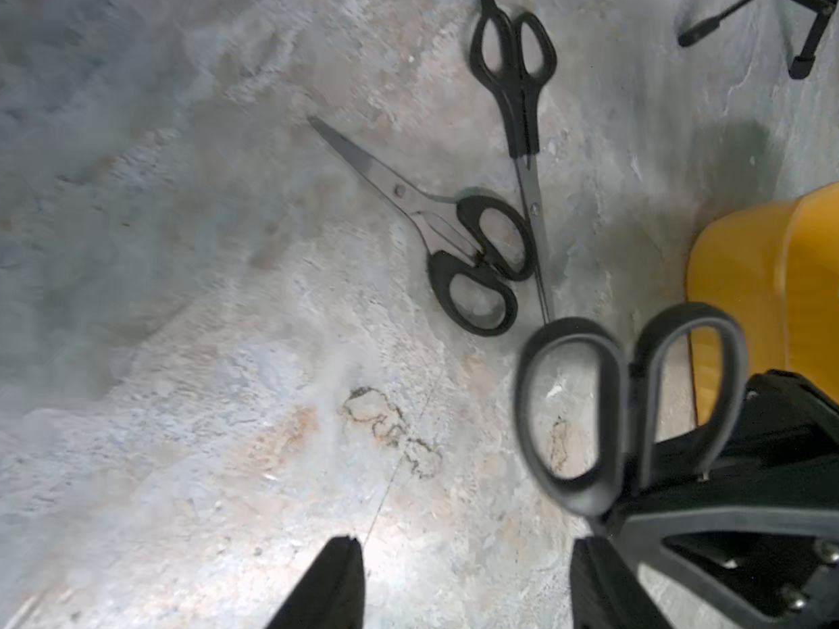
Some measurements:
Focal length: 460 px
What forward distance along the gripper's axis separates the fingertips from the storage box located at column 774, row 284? 18.1 centimetres
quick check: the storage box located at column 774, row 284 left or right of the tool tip Right
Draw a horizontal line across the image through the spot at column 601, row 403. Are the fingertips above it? No
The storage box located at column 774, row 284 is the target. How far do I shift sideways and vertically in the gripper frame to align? Right by 18.1 centimetres and down by 2.3 centimetres
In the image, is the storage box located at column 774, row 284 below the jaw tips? No
